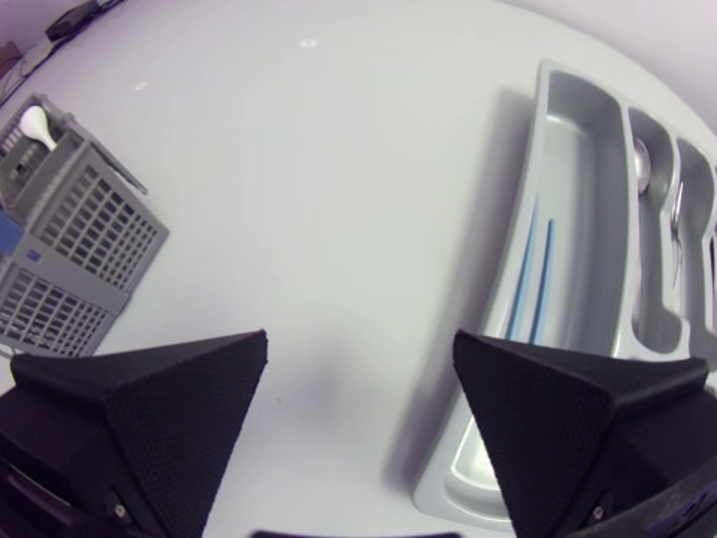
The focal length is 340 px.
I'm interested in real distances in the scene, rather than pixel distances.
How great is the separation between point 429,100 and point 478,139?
0.063 m

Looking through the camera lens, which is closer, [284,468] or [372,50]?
[284,468]

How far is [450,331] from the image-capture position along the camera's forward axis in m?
0.209

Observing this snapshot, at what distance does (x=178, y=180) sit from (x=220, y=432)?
26.1cm

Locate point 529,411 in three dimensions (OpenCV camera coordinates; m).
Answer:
(0.037, 0.032, 0.063)

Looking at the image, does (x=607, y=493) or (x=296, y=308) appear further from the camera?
(x=296, y=308)

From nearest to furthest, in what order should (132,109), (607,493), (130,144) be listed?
1. (607,493)
2. (130,144)
3. (132,109)

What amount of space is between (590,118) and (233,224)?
1.110 ft

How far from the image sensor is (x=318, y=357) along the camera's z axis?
0.207 meters

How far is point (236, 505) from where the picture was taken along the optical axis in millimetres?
172

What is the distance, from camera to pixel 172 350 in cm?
6.7

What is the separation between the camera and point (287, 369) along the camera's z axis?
0.205m

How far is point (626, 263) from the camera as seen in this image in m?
0.166

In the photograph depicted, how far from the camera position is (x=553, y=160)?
0.254 metres

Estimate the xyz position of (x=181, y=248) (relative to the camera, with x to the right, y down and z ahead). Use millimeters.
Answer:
(-139, -14, 242)

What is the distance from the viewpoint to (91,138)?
0.490 feet

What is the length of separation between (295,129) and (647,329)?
0.339 m
